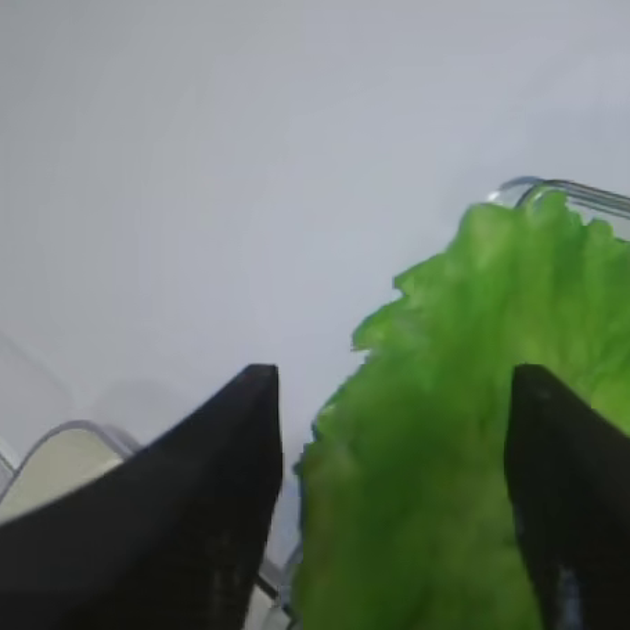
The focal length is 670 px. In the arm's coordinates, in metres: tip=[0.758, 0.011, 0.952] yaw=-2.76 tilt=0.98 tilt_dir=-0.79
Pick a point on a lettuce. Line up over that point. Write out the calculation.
Lettuce: at (409, 536)
Where the gripper would land: (400, 418)
Error right in the image ≈ -0.005 m
Error up in the image ≈ -0.018 m
Image right, in the arm's axes = (cos(yaw), sin(yaw)) = (cos(-2.76), sin(-2.76)) = (-0.928, -0.372)
Image up, in the arm's axes = (-sin(yaw), cos(yaw)) = (0.372, -0.928)
Move = error right × image right + error up × image up = -0.005 × (-0.928, -0.372) + (-0.018) × (0.372, -0.928) = (-0.002, 0.019) m
New position = tip + move = (0.758, 0.011) + (-0.002, 0.019) = (0.756, 0.030) m
Length of the move = √((-0.002)² + 0.019²) = 0.019 m
Lined up before the move (within 0.02 m)? 0.019 < 0.02, so yes
